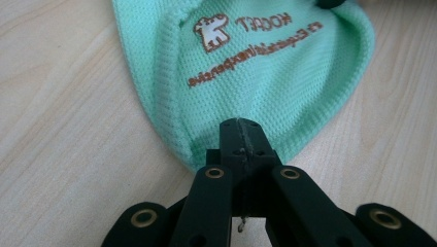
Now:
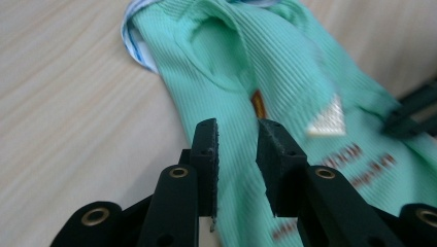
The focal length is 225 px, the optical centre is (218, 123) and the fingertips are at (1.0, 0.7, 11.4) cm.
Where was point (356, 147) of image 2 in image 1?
[286, 16]
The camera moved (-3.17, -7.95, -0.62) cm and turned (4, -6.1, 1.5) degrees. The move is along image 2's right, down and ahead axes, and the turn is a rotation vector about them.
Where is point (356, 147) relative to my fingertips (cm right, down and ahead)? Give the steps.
Match in image 1: (286, 16)
Lens distortion: small
With the camera's turn undone = (286, 16) rotated by (-4, 6.1, -1.5) degrees = (308, 29)
Disparity in y = 29 − 147 = -118 px
Pixels from centre = 29 − 123 = -94 px
Depth = (focal length × move down − pixels from centre × move ahead) / disparity = (225 × (-7.95) − (-94) × (-0.62)) / (-118) = (-1788.75 − 58.28) / (-118) = -1847.03 / (-118) = 15.7 cm
Right of the camera = (x − centre x) × depth / focal length = (356 − 218) × 15.7 / 225 = 9.6 cm
Down from the camera = (y − centre y) × depth / focal length = (147 − 123) × 15.7 / 225 = 1.7 cm
Offset = (right, down, depth) − fingertips = (9.6, 1.7, 15.7) − (1.0, 0.7, 11.4) = (8.6, 1.0, 4.3) cm
Would the fingertips close on that exact spot? no
